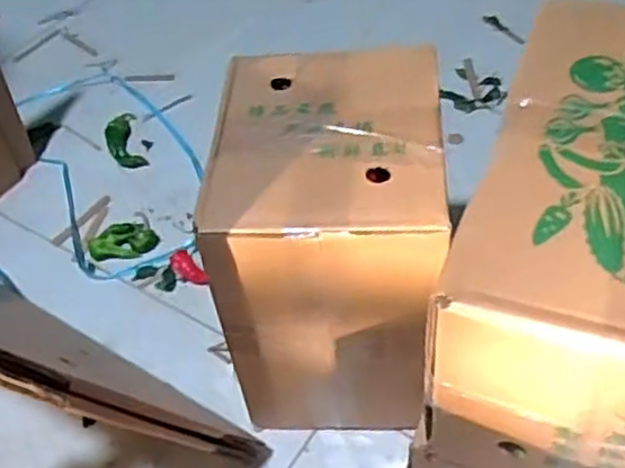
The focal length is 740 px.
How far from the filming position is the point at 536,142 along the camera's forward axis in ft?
1.46

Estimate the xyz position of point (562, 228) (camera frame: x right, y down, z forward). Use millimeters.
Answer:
(135, -3, 398)

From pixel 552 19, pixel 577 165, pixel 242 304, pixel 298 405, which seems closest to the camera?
pixel 577 165

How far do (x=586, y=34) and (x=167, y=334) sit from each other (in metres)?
0.53

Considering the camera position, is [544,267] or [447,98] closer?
[544,267]

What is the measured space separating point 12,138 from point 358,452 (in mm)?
645

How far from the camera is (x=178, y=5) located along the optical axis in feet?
4.36

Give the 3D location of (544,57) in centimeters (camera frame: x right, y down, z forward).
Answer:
(15.7, -11.9, 49.9)

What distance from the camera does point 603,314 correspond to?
360mm

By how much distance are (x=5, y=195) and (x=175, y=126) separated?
0.25m

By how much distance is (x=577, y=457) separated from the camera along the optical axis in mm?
430

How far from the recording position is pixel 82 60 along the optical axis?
4.093ft

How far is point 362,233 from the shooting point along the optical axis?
1.683ft

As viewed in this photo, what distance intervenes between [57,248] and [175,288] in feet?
0.58

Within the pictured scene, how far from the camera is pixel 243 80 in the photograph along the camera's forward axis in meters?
0.65

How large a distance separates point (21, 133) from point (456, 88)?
0.62 m

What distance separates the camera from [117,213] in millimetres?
973

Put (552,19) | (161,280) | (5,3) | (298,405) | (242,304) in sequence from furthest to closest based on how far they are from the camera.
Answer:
(5,3) > (161,280) > (298,405) > (242,304) > (552,19)

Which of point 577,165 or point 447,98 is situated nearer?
point 577,165

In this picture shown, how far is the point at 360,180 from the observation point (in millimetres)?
542

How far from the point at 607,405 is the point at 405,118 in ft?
0.93

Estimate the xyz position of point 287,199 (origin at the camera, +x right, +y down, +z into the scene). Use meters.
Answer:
(-0.018, -0.025, 0.536)

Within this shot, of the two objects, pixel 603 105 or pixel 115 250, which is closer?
pixel 603 105
